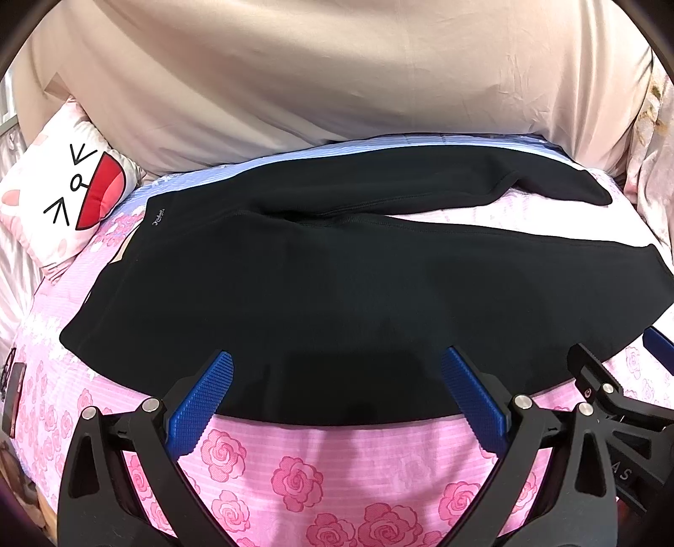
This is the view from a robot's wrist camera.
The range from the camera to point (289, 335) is 18.6 cm.
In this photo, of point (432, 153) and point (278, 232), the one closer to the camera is point (278, 232).
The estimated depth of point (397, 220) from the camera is 25.6 cm.
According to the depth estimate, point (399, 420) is 13.7 cm from the camera.
